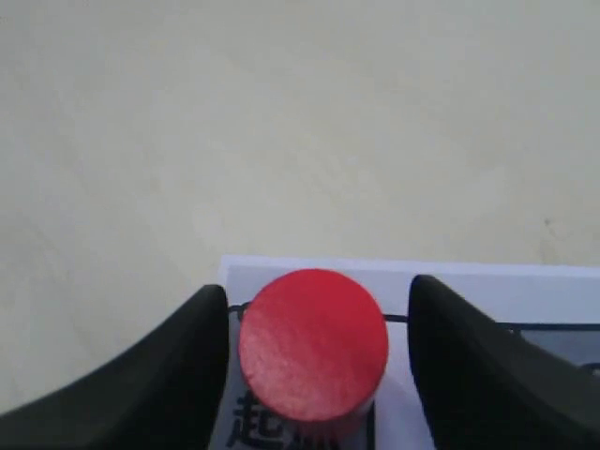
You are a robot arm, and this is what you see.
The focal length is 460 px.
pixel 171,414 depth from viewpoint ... 75 mm.
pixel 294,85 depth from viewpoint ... 220 mm.
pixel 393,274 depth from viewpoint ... 169 mm.
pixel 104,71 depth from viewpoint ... 236 mm.
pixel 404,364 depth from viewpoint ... 153 mm.
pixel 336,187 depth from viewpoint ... 190 mm.
